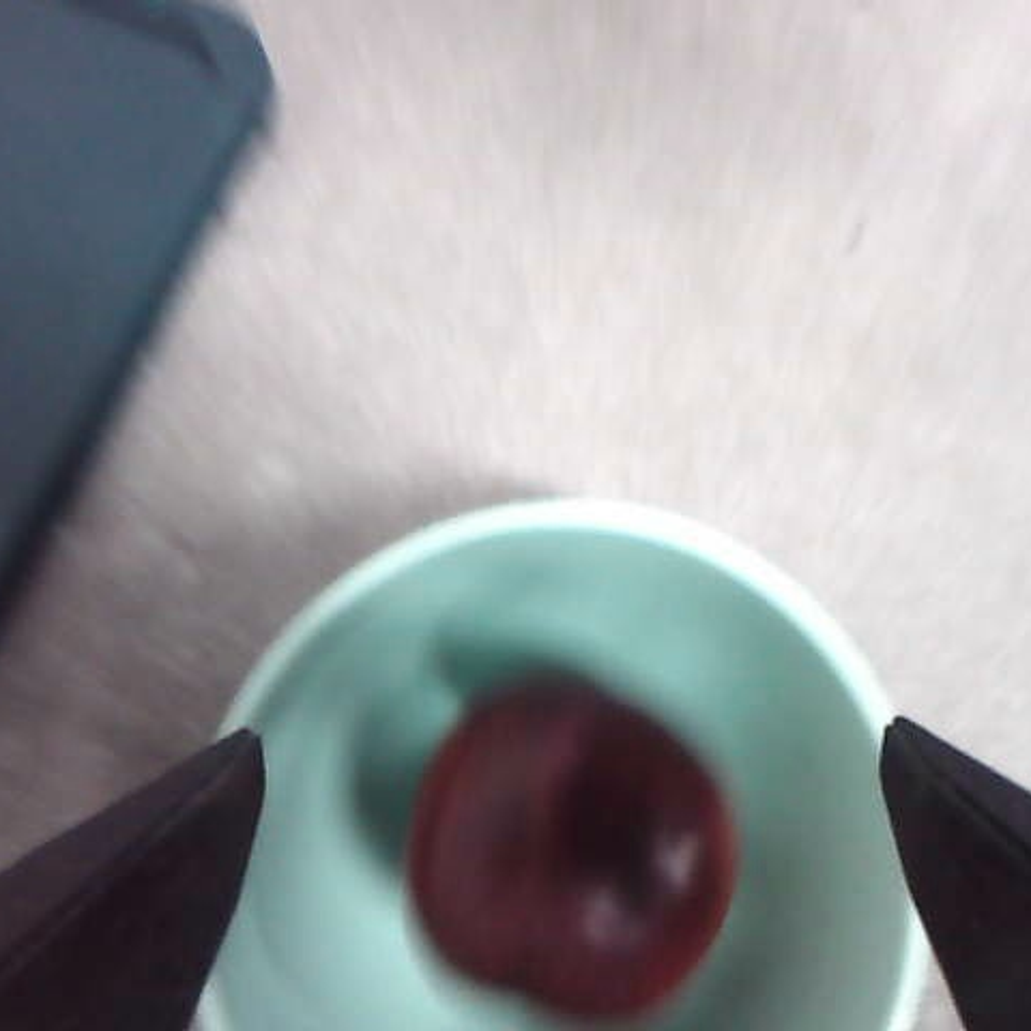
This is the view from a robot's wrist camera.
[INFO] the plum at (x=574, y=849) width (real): 6 cm
